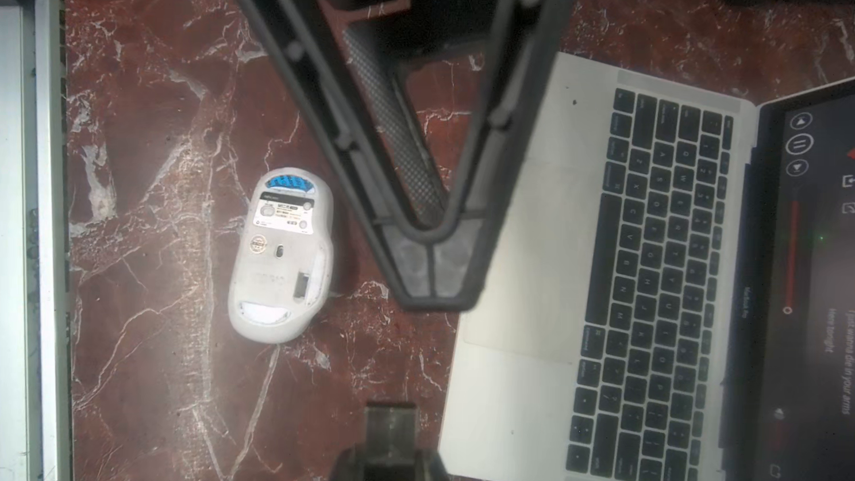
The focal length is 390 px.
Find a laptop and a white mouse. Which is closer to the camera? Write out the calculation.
Laptop: pixel (698, 364), depth ≈ 29.3 cm
White mouse: pixel (281, 277), depth ≈ 25.0 cm
Compare the depths: 25.0 < 29.3
Closer: white mouse
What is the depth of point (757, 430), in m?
0.28
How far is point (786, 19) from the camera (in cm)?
33.6
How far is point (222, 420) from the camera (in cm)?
27.1
